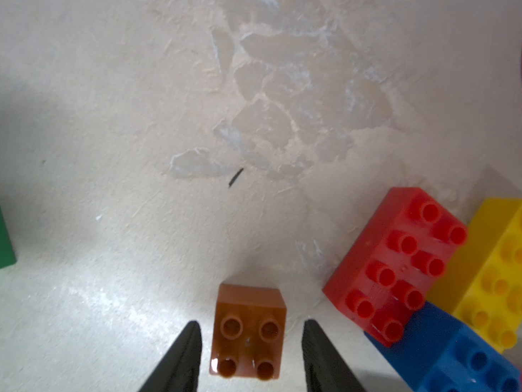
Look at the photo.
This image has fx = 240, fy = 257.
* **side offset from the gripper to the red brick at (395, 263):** Right 66mm.
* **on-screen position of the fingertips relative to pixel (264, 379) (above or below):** Above.
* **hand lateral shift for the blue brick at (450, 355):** Right 76mm.
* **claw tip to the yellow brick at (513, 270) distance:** 126mm.
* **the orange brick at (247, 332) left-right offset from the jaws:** Left 3mm.
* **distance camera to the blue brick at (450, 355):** 93mm.
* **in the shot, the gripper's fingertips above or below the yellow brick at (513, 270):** Below.
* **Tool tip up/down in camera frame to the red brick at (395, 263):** Up.
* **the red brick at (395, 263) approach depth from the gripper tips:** 26mm.
